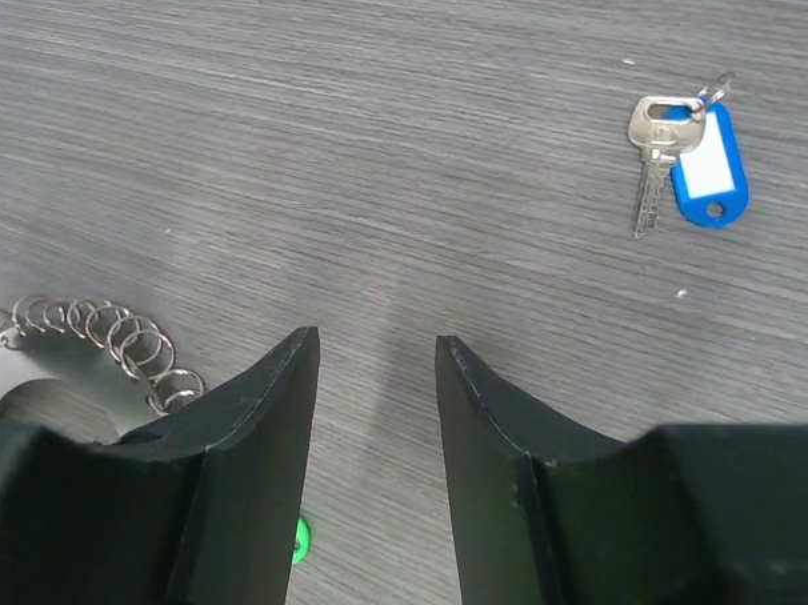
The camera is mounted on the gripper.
How far off is the plain silver key at pixel (x=662, y=139) from the hand's fingertips, in cm? Roughly is fine. Reply in plain English. -> Distance from the claw tips to the plain silver key at pixel (x=662, y=139) is estimated at 13 cm.
Is the target, the blue-tagged key at pixel (x=708, y=175), left or right of where the fingers are? Reply in plain English. -> Relative to the gripper, the blue-tagged key at pixel (x=708, y=175) is on the right.
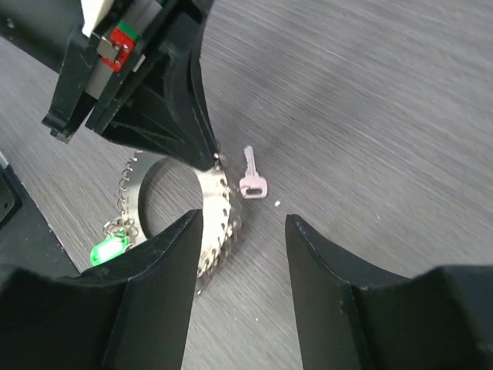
How far off is the green key from the hand's fingertips, in cm? Roughly is fine. Reply in plain English. -> Distance from the claw tips to the green key is estimated at 20 cm.
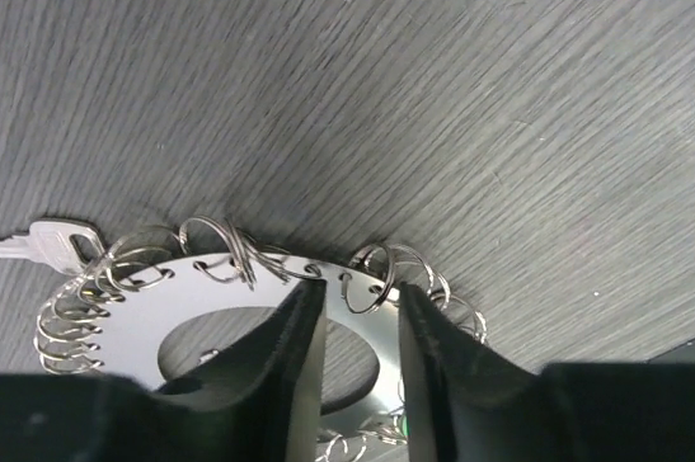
How far off is the plain silver key from the hand's fingertips, in cm? Roughly is fine. Reply in plain English. -> Distance from the claw tips to the plain silver key is estimated at 10 cm.
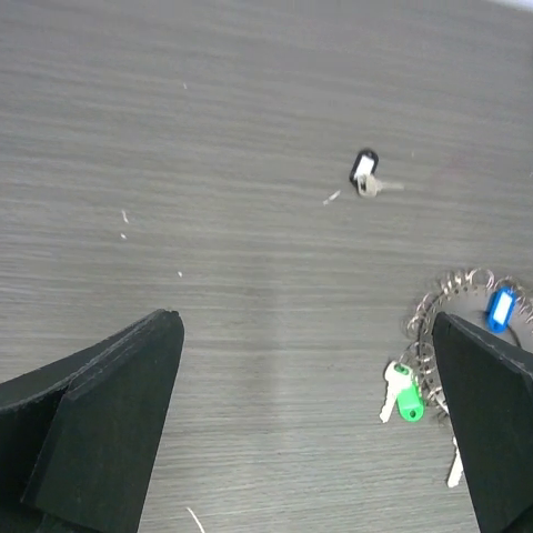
How far off is the blue-tagged key at pixel (x=505, y=299) from the hand's fingertips, in cm? Roughly is fine. Reply in plain English. -> Distance from the claw tips to the blue-tagged key at pixel (x=505, y=299) is estimated at 34 cm.
